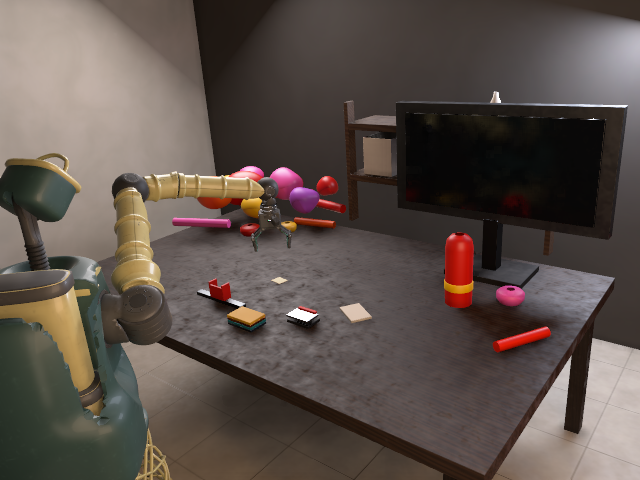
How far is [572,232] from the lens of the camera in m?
2.039

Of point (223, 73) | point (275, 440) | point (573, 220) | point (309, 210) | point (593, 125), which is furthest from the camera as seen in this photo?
point (223, 73)

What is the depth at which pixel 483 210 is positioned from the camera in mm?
2220

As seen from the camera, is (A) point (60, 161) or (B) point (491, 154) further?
(A) point (60, 161)

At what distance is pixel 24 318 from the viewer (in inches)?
46.71

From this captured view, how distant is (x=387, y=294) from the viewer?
2197mm

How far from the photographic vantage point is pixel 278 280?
238.4cm

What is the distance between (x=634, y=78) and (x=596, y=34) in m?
0.275

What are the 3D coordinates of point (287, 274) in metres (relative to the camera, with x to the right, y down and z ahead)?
(-0.142, 0.151, 2.445)

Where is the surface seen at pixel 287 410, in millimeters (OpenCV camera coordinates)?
(-157, 826, 2704)

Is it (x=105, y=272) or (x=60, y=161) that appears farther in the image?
(x=60, y=161)

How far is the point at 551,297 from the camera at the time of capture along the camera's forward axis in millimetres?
2084

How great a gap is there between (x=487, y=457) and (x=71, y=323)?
3.325ft

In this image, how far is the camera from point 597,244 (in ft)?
9.700

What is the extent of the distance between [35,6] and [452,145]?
8.987 feet

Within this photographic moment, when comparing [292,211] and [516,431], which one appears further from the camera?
[292,211]

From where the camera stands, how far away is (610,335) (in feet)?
10.053

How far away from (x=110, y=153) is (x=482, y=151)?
2770 mm

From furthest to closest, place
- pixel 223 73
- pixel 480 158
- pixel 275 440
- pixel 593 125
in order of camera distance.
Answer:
pixel 223 73
pixel 275 440
pixel 480 158
pixel 593 125

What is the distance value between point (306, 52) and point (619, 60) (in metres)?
1.914

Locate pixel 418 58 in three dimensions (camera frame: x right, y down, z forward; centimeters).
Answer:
(57.5, -105.9, 325.8)

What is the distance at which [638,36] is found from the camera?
2.556m

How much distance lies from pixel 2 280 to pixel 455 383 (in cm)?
120.6
